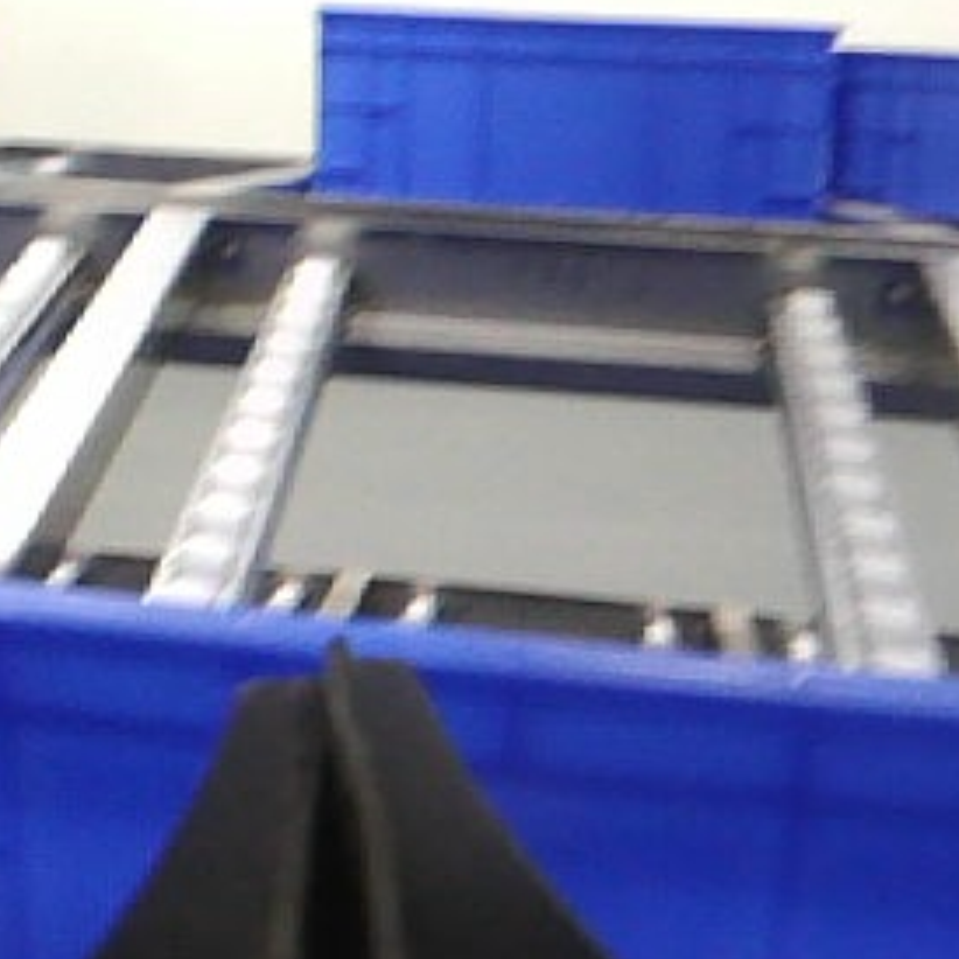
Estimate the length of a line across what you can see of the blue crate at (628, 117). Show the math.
Physical size ~ 42.9 cm
Edge pixels: (324, 105), (832, 125)
Size in the image = sqrt((832 - 324)**2 + (125 - 105)**2) = 508 px
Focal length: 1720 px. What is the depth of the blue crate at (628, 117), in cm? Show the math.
Distance from the camera = focal length * physical size / size in the image = 1720 * 42.9 / 508 = 145.3 cm
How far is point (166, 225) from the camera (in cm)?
110.6
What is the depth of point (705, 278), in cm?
109.8
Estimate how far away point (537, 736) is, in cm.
43.1
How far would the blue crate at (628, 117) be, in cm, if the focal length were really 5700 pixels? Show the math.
Distance from the camera = focal length * physical size / size in the image = 5700 * 42.9 / 508 = 481.4 cm
